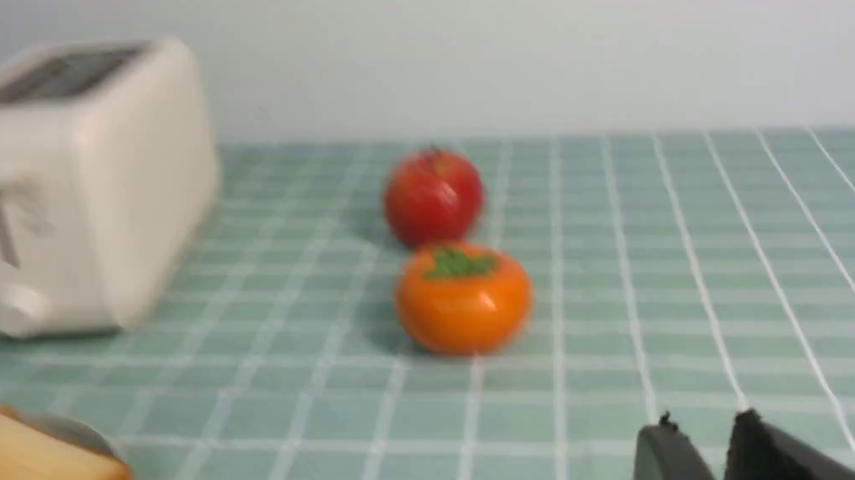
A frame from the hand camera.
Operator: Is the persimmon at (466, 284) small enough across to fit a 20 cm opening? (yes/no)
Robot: yes
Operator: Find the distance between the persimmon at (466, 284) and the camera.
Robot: Its depth is about 44.8 cm.
